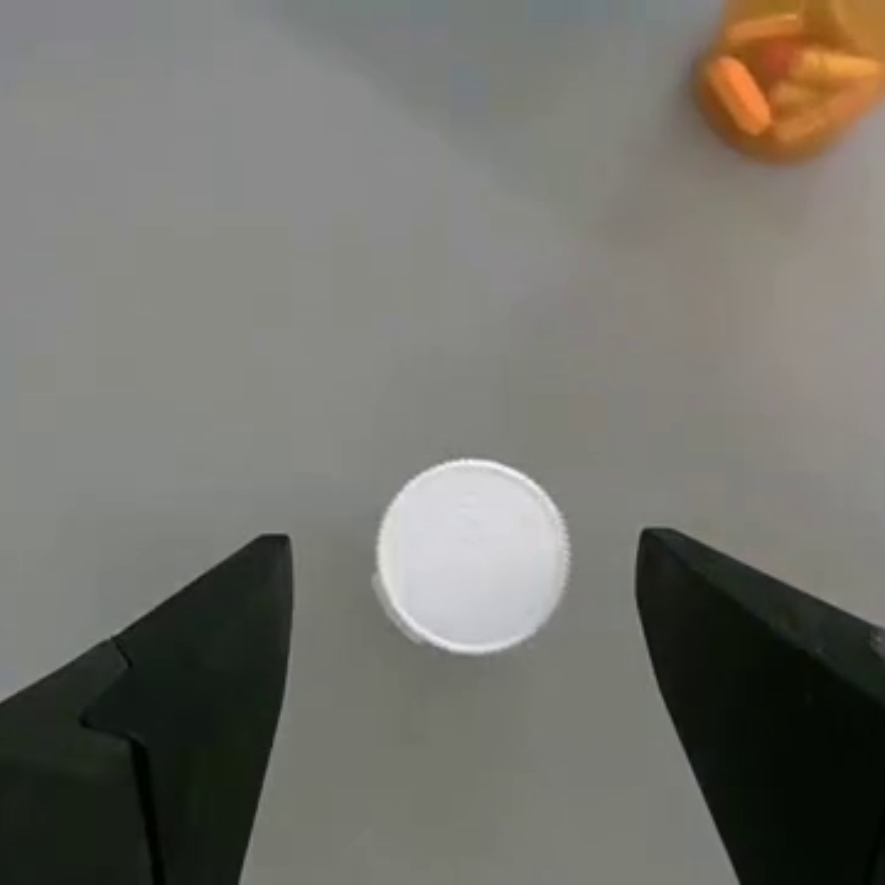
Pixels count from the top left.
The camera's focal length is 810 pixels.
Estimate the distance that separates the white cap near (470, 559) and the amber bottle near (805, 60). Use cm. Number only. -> 13.3
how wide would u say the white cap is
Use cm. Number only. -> 2.4
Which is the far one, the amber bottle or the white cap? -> amber bottle
